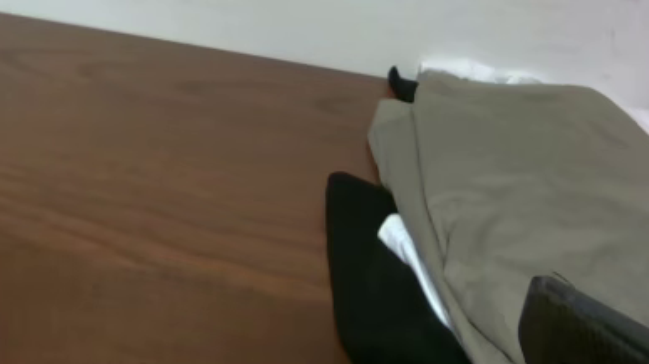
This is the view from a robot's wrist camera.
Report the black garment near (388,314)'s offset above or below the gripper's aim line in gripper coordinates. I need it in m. down 0.156 m
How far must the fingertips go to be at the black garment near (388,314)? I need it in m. 0.242 m
